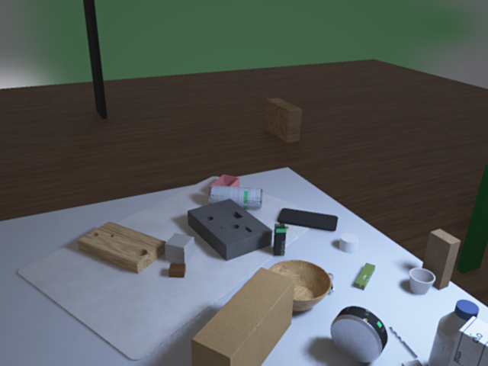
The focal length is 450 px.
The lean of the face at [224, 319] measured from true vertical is 90 deg.
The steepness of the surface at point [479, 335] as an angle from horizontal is 0 deg.
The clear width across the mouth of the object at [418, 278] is 4.3 centimetres.
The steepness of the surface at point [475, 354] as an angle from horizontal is 90 deg.
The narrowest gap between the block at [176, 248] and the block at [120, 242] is 1.5 centimetres.
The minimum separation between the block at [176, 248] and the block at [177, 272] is 1.5 centimetres.
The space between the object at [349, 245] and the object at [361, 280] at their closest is 5.3 centimetres.
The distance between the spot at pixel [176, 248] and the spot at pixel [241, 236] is 14.1 centimetres.
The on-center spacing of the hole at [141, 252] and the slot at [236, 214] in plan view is 23.9 centimetres.
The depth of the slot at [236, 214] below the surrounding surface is 1.2 centimetres.
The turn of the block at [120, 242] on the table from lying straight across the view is 29 deg.
